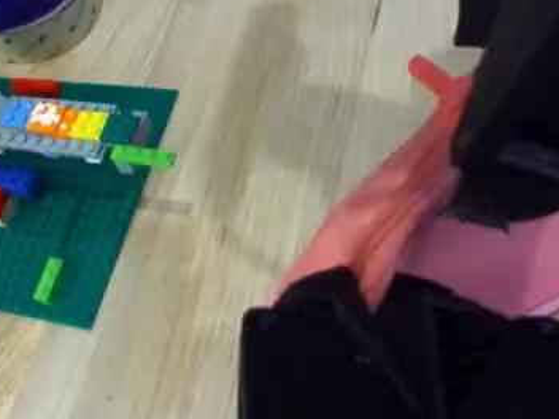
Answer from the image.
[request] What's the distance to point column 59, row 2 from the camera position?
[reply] 38.3 cm
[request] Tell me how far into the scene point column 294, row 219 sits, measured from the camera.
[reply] 31.0 cm
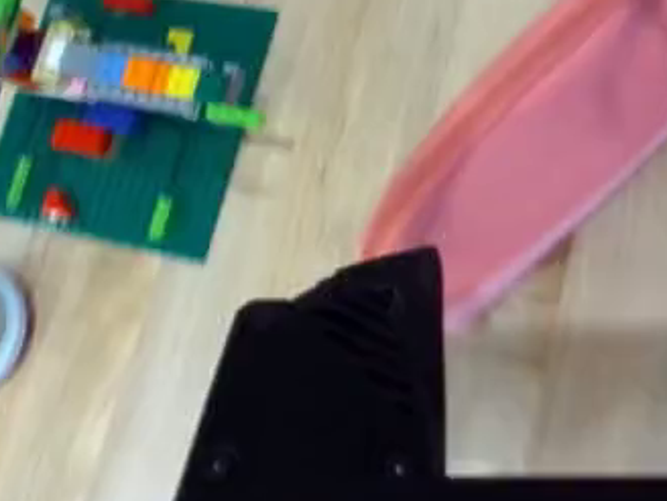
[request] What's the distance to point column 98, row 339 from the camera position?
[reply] 45.3 cm
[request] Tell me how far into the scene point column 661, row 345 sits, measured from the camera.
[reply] 35.1 cm
